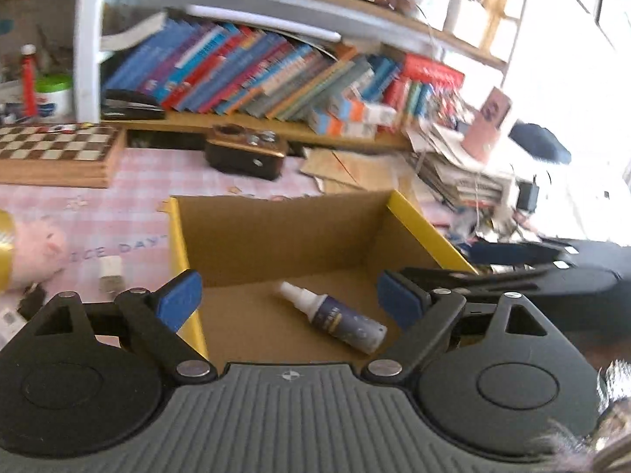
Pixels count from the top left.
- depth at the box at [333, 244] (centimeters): 35.0
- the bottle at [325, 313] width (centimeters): 3.1
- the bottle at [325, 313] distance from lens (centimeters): 28.9
